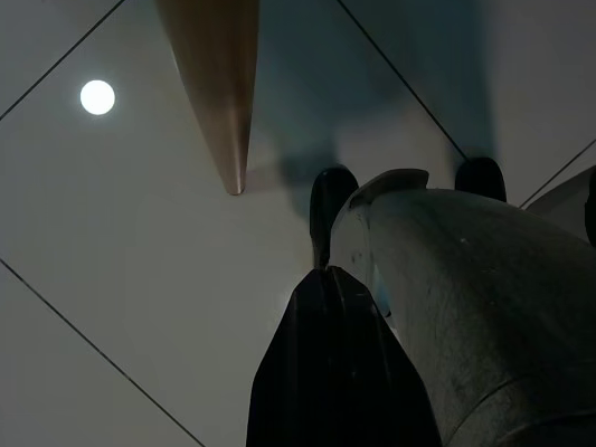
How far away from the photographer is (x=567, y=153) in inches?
24.71

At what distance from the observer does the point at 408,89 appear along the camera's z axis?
60.0cm

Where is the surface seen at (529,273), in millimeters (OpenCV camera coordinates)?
(65, 14, 127)

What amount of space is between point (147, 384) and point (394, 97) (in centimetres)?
54.2

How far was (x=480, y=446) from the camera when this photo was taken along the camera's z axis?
0.337 feet

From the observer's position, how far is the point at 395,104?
1.978ft

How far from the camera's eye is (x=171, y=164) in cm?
60.4

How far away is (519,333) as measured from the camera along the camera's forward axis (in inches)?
4.36

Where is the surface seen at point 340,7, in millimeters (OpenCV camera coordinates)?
(53, -269, 568)

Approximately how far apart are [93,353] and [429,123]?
579 millimetres

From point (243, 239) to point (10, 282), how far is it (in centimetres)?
33.5

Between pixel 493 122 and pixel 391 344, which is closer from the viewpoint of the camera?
pixel 391 344

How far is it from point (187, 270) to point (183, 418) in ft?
0.773

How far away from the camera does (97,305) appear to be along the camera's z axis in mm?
646

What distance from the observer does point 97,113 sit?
58.9cm

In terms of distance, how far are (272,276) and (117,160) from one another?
0.261m

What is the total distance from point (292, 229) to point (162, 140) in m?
0.209

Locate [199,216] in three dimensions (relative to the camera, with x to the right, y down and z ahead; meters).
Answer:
(-0.134, -0.010, 0.622)

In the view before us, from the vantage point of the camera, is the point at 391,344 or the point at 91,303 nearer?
the point at 391,344

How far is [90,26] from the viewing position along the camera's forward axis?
564 millimetres
